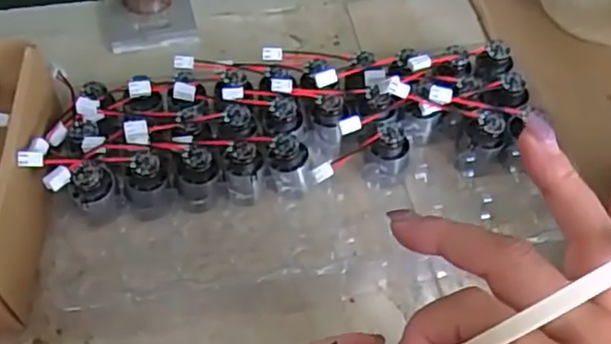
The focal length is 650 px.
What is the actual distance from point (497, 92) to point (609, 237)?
0.826 ft

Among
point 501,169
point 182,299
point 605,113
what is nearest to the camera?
point 182,299

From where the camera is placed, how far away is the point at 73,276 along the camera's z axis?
0.399 m

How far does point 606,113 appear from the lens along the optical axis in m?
0.495

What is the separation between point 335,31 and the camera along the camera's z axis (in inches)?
21.63

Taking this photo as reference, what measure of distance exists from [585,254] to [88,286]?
28.6 cm

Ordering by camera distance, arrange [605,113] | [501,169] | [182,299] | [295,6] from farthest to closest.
[295,6]
[605,113]
[501,169]
[182,299]

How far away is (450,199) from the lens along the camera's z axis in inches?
17.32

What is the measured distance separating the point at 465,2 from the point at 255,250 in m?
0.304

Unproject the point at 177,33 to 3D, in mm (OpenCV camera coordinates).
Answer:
(-104, -113, 531)

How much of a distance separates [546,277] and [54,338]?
28.3 centimetres

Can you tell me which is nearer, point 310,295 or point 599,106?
point 310,295

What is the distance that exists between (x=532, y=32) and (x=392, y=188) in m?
0.206

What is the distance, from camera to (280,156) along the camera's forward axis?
423 millimetres

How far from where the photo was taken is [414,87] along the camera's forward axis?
0.461 meters

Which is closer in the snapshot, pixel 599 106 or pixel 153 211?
pixel 153 211

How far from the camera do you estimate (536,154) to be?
0.784 feet

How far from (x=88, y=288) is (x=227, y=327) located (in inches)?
3.46

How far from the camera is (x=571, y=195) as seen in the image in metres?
0.234

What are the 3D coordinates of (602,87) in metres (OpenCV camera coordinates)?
(0.228, -0.065, 0.509)

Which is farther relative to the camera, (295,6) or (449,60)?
(295,6)

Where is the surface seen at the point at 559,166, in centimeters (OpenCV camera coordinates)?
(9.1, -0.2, 23.7)

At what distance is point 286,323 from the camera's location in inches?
15.59
